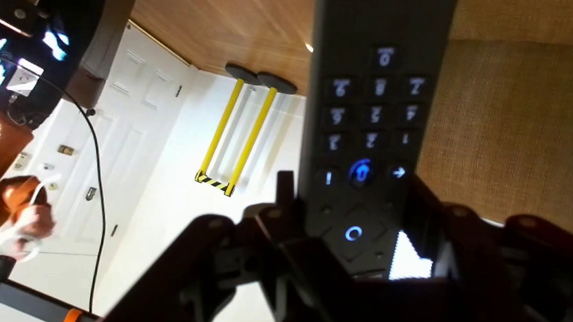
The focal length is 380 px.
(1) What distance separates pixel (197, 102) from the camera? No need to be exact. Say it as you would aloud.
Solution: Three hundred fifty-nine centimetres
(2) Tell me how much more distant pixel (213, 135) is than pixel (458, 152). No need to be exact. Say it as you would aloud.
Solution: Two hundred sixty-six centimetres
(3) Is the gap between the camera and pixel (431, 74) smaller than 6 centimetres? Yes or no?
Solution: No
(4) How much is the distance from the black remote at pixel (375, 119) to pixel (197, 102)? No need to be exact. Say it as you would aloud.
Solution: Three hundred sixty-one centimetres
(5) Let me know the depth of the black remote at pixel (375, 119). No need to be exact. Say it as you would aloud.
Solution: Thirteen centimetres
